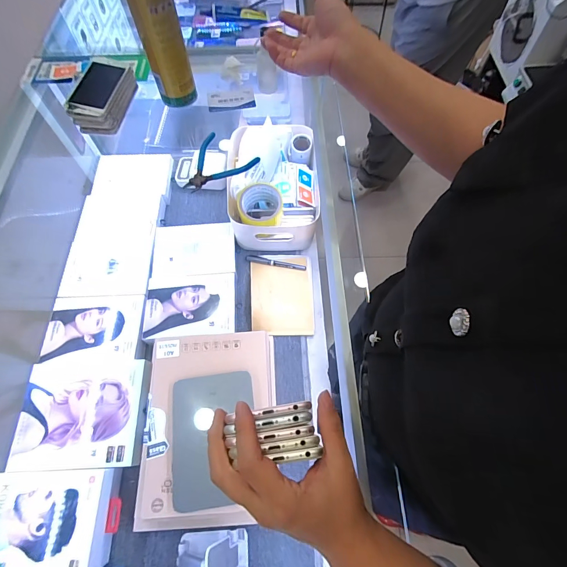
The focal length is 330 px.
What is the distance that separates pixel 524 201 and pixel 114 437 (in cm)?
63.9

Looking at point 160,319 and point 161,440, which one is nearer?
point 161,440

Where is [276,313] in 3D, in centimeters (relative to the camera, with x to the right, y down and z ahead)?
(-1.5, 6.3, 68.6)

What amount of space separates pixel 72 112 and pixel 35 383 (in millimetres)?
468

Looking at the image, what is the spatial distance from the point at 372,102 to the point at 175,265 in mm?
501

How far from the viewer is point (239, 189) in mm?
671

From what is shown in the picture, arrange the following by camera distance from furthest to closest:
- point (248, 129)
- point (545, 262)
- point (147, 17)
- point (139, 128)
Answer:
point (139, 128)
point (248, 129)
point (147, 17)
point (545, 262)

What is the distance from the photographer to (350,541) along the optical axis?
8.85 inches

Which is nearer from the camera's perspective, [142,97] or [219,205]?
[219,205]

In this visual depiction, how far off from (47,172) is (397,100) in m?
0.833

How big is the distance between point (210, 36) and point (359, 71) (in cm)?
106.9

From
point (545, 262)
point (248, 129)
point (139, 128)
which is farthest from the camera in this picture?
point (139, 128)

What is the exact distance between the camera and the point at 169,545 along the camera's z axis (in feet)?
1.745

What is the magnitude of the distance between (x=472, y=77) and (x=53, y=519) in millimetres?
2211

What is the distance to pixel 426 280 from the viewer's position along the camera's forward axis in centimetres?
20.1

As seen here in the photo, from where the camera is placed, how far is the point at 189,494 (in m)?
0.501

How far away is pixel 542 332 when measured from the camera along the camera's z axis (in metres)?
0.145

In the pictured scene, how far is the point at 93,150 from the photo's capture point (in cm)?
81.7

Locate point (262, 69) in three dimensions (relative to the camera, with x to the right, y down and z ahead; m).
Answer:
(-0.036, -0.363, 0.555)

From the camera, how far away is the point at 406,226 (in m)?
1.653

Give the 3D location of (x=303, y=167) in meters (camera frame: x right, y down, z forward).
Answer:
(0.049, -0.283, 0.795)

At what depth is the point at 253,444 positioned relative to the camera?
0.719 ft

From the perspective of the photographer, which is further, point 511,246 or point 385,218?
point 385,218
